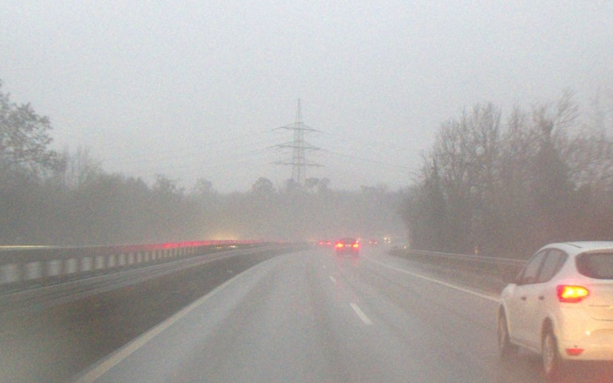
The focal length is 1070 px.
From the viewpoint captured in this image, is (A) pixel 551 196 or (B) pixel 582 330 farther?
(A) pixel 551 196

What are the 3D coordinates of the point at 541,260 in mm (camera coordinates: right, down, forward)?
(2317, 653, 10531)

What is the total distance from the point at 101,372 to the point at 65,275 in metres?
6.46

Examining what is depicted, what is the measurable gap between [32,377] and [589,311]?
18.7 feet

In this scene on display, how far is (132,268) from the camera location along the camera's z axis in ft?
81.3

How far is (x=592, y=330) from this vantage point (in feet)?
33.4

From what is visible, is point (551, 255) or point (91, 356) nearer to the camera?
point (551, 255)

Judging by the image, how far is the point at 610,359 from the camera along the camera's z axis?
9977 millimetres

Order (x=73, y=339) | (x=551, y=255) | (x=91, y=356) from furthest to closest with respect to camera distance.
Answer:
1. (x=73, y=339)
2. (x=91, y=356)
3. (x=551, y=255)

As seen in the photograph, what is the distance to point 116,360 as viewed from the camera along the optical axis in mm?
12735

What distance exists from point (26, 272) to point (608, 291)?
8.60 m

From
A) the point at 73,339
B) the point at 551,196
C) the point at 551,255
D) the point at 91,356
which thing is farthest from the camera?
the point at 551,196

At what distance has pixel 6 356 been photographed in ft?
42.0

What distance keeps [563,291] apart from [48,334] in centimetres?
747

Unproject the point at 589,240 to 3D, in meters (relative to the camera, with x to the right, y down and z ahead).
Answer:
(2.90, 0.48, 10.91)

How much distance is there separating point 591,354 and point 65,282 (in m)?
10.3

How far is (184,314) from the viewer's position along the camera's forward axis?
2048 centimetres

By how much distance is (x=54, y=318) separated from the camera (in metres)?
17.0

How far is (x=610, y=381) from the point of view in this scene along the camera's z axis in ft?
32.5

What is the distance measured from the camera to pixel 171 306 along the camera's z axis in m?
22.4

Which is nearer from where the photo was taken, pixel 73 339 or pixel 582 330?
pixel 582 330

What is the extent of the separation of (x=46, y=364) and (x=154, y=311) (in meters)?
9.22

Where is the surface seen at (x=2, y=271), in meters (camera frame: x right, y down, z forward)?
(-3.86, 0.97, 13.65)
